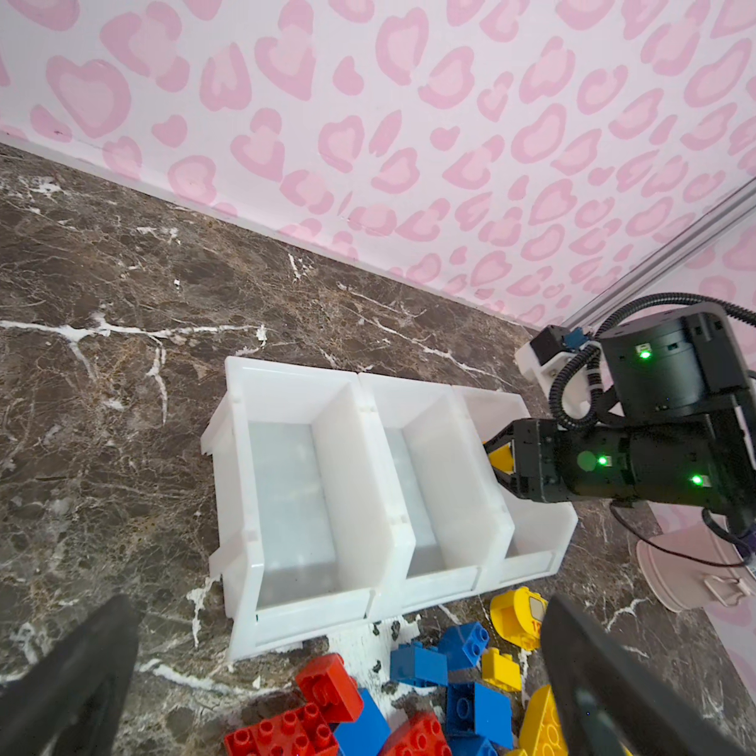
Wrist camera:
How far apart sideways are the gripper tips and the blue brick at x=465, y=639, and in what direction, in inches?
Around 4.2 inches to the right.
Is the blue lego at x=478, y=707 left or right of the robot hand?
The answer is right.
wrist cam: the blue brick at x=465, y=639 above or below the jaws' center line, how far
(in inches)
That's 9.8 inches down, gripper frame.
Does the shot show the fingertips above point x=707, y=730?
Yes.
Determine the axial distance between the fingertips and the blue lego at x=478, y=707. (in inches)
4.7 inches from the fingertips.
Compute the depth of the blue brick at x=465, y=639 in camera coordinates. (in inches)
It's 13.7 inches away.
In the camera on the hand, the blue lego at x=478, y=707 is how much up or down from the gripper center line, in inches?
Should be 10.6 inches down.
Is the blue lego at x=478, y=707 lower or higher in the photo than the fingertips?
The blue lego at x=478, y=707 is lower in the photo.
